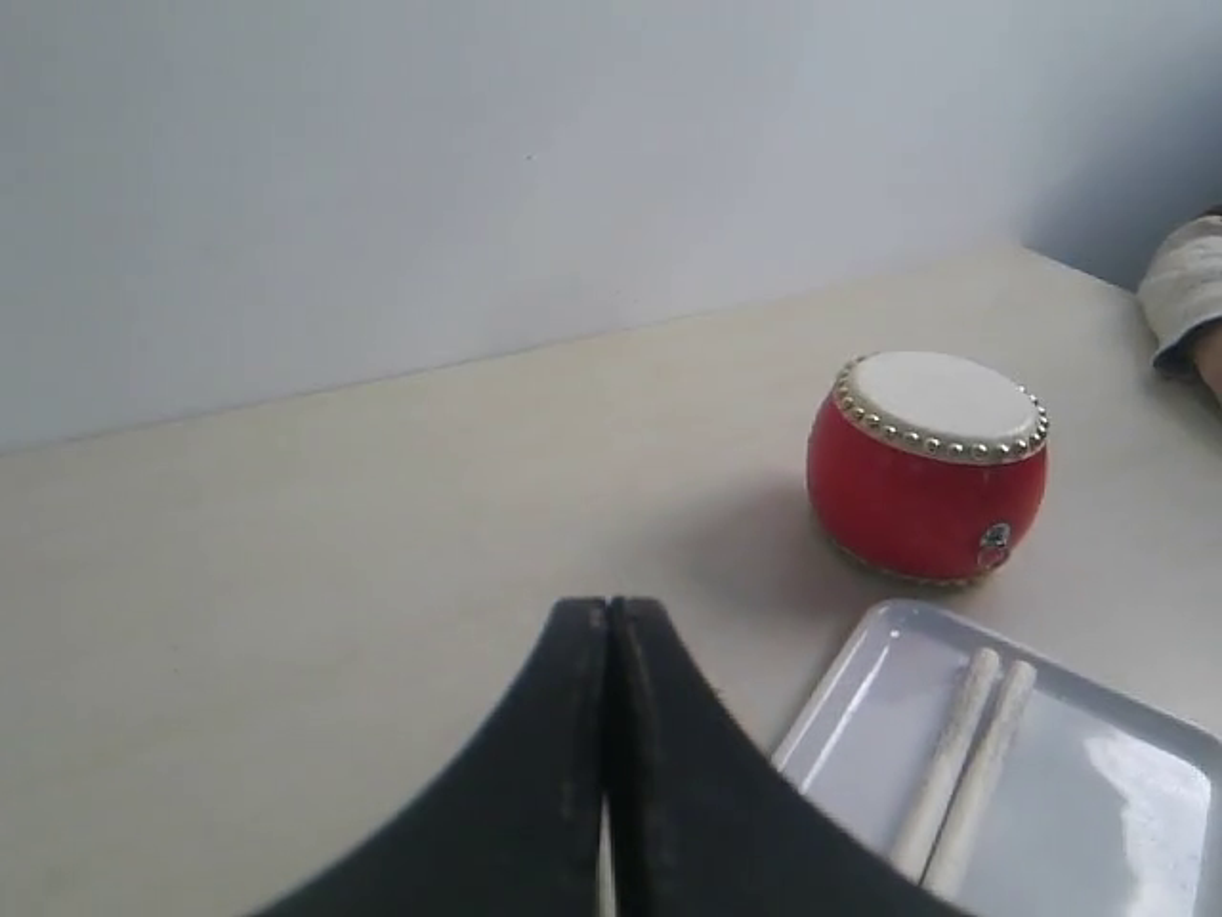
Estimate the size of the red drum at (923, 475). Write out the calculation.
Real size ~ 14.0 cm
Edges: (891, 572), (961, 360)
Apparent size = sqrt((961 - 891)**2 + (572 - 360)**2) = 223 px
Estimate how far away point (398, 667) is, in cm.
48.4
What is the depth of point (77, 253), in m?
0.577
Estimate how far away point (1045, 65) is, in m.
0.924
